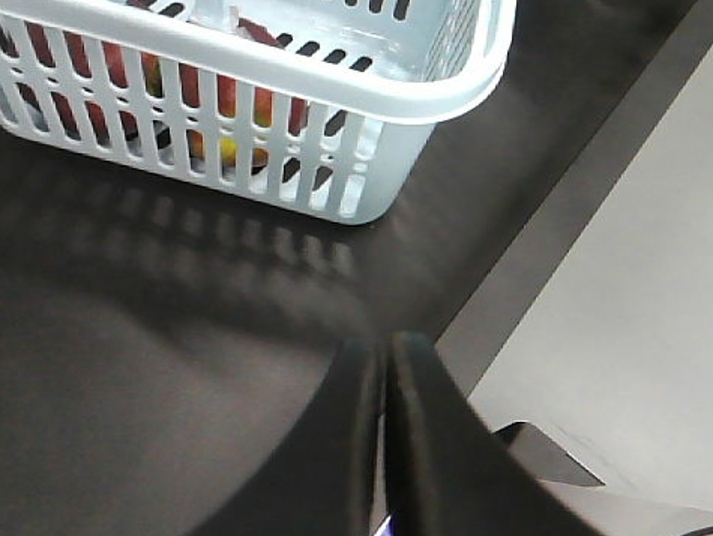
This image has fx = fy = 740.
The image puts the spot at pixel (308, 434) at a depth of 0.09m.
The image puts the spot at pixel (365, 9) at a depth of 0.46m.
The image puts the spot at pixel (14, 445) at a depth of 0.34m.
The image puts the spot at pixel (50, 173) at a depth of 0.40m.
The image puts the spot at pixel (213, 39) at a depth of 0.26m.
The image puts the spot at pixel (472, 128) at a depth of 0.46m.
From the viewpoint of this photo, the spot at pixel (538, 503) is 0.07m away.
